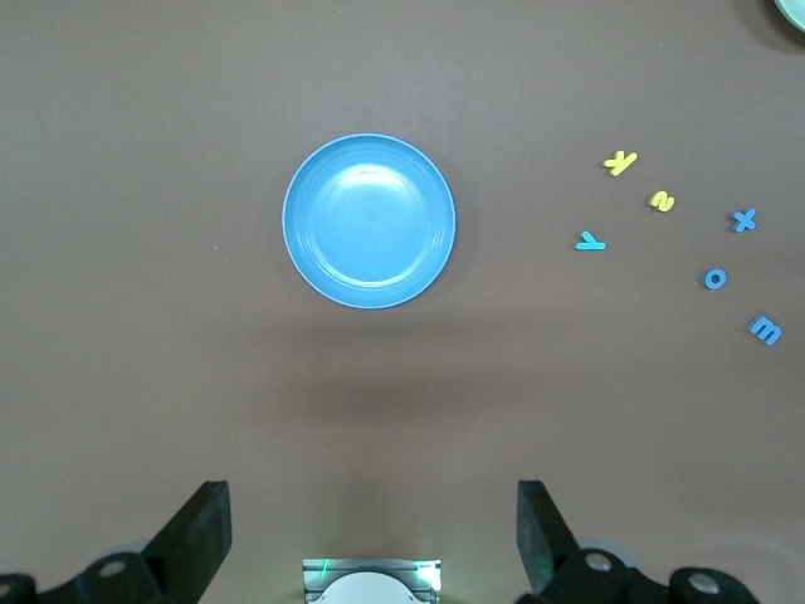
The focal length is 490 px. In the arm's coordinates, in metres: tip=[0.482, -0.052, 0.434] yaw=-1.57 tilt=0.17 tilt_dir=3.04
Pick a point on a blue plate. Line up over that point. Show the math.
Blue plate: pixel (367, 213)
Spot straight below the gripper: (403, 269)
Offset right in the picture ≈ -0.041 m
Offset up in the picture ≈ 0.067 m
Picture right, in the arm's axes = (cos(yaw), sin(yaw)) = (cos(-1.57), sin(-1.57)) = (0.001, -1.000)
Picture up, in the arm's axes = (-sin(yaw), cos(yaw)) = (1.000, 0.001)
Move = offset right * picture right + offset up * picture up = -0.041 * (0.001, -1.000) + 0.067 * (1.000, 0.001) = (0.067, 0.041) m
Goal = tip + move = (0.482, -0.052) + (0.067, 0.041) = (0.549, -0.011) m
Distance to move = sqrt(0.067^2 + 0.041^2) = 0.079 m
Lined up before moving (within 0.02 m)? 0.079 >= 0.02, so no
